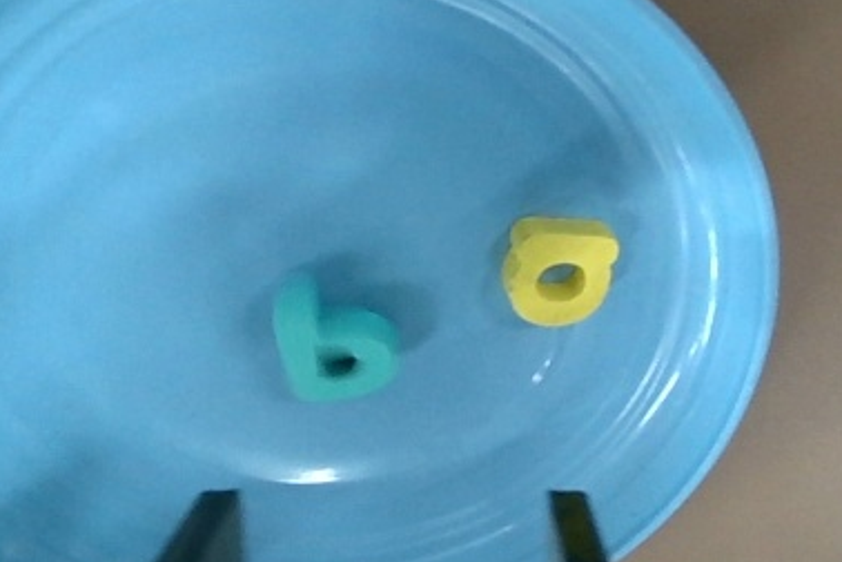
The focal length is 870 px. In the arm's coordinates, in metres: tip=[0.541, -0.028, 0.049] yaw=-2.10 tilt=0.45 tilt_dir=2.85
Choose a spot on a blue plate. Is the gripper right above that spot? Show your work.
Blue plate: pixel (210, 90)
Spot straight below the gripper: (381, 381)
Error right in the image ≈ -0.029 m
Error up in the image ≈ 0.072 m
Image right, in the arm's axes = (cos(yaw), sin(yaw)) = (cos(-2.10), sin(-2.10)) = (-0.505, -0.863)
Image up, in the arm's axes = (-sin(yaw), cos(yaw)) = (0.863, -0.505)
Move = error right × image right + error up × image up = -0.029 × (-0.505, -0.863) + 0.072 × (0.863, -0.505) = (0.077, -0.011) m
Target = tip + move = (0.541, -0.028) + (0.077, -0.011) = (0.618, -0.039) m
Distance to move = √(0.077² + (-0.011)²) = 0.078 m
Lined up (within 0.02 m)? 0.078 ≥ 0.02, so no
